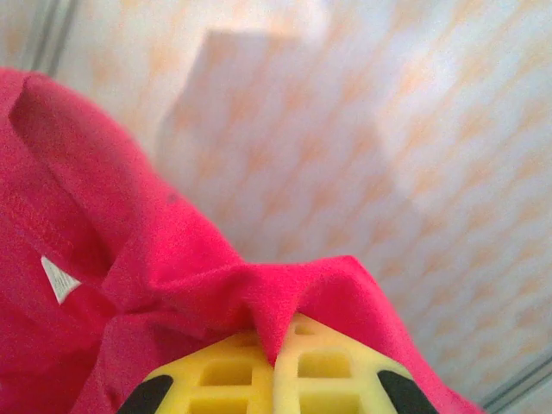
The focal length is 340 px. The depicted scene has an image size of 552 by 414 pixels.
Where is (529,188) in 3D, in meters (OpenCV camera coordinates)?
(0.473, -0.036, 0.618)

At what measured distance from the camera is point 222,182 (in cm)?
61.5

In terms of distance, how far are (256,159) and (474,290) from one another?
0.545 meters

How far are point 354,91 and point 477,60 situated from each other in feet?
0.635

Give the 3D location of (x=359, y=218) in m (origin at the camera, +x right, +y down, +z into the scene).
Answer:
(0.167, 0.021, 0.647)

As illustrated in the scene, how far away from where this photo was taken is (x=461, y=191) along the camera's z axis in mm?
621

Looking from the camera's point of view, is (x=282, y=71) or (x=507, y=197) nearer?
(x=282, y=71)

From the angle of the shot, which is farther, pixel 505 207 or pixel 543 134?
pixel 505 207

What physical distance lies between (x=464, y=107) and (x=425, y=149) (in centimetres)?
8.8

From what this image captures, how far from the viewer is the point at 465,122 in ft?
1.856

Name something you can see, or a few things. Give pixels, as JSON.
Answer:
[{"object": "white tag", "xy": [59, 279]}]

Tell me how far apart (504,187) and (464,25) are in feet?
0.975

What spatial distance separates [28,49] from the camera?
482mm

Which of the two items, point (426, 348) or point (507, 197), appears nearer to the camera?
point (507, 197)

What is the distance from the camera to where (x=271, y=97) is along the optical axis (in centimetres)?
55.0

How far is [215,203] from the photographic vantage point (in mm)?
633

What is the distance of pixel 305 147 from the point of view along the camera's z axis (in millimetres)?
586

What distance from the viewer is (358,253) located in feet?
2.234
